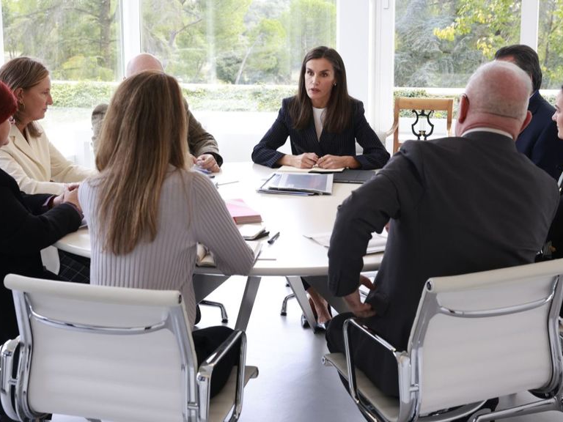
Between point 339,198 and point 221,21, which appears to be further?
point 221,21

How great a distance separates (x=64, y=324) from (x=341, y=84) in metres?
2.71

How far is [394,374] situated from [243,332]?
15.7 inches

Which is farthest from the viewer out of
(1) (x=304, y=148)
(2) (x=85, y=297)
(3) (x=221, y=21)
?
(3) (x=221, y=21)

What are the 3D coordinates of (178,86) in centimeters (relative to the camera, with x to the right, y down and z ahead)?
(-27, -33, 196)

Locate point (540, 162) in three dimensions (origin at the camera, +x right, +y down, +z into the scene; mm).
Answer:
(1141, -215, 3242)

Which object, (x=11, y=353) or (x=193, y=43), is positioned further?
(x=193, y=43)

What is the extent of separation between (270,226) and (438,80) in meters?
4.41

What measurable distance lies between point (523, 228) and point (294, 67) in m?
4.96

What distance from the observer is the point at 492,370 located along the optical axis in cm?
184

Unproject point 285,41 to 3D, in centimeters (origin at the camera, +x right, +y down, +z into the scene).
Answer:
(4, -152, 657)

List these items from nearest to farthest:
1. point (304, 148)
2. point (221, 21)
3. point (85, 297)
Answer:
point (85, 297) < point (304, 148) < point (221, 21)

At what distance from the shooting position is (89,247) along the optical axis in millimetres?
2245

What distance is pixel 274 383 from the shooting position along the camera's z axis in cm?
301

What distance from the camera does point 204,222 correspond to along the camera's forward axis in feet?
6.31

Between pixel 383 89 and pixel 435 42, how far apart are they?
1.98 feet

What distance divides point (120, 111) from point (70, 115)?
430 cm

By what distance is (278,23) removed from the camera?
6539mm

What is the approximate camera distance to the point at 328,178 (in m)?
3.27

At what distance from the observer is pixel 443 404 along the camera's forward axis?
1.80 m

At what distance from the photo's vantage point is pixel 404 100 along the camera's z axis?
5.50 m

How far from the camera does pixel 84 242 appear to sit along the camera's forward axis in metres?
2.31

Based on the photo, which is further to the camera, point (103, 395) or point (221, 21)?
point (221, 21)
